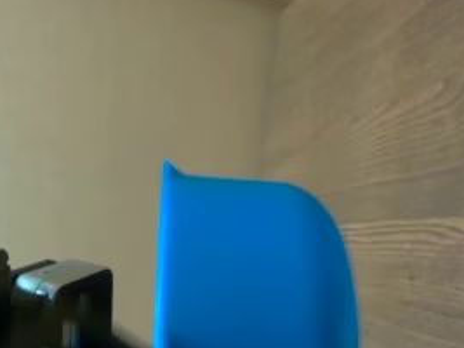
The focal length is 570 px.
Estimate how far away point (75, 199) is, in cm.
83.0
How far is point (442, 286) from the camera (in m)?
0.443
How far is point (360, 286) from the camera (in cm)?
56.2
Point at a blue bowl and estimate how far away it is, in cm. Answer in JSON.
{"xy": [256, 289], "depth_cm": 10.3}
